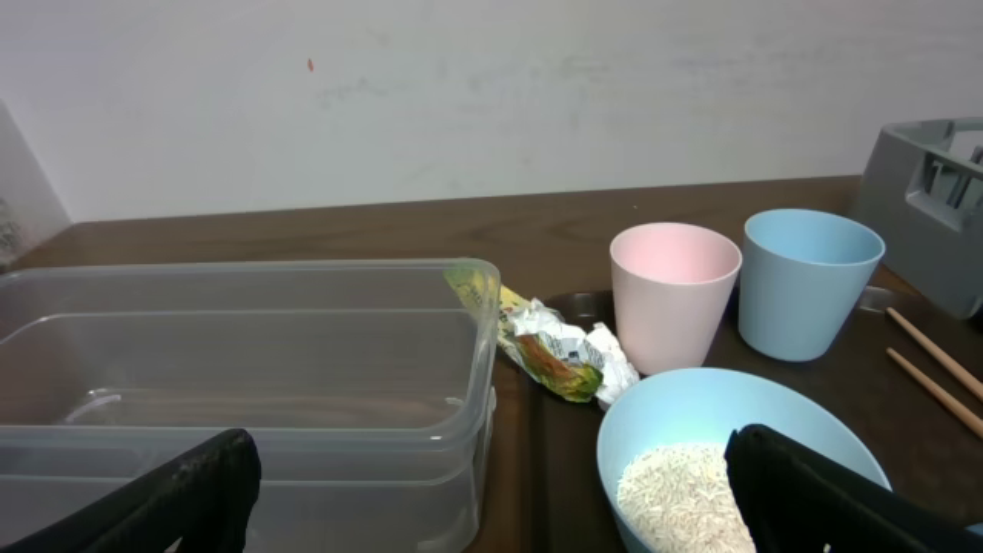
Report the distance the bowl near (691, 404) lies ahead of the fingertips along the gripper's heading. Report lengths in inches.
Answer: Looks like 5.4 in.
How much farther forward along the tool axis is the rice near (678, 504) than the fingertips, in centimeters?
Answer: 9.5 cm.
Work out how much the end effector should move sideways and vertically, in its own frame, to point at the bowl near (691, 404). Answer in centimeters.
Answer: It's 10.6 cm to the right and 10.5 cm down in the gripper's frame.
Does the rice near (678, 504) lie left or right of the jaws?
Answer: From what I can see, right.
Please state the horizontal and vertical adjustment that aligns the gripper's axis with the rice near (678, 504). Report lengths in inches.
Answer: In the end effector's frame, pointing the fingers straight at the rice near (678, 504) calls for a shift of 3.5 in to the right and 5.1 in down.
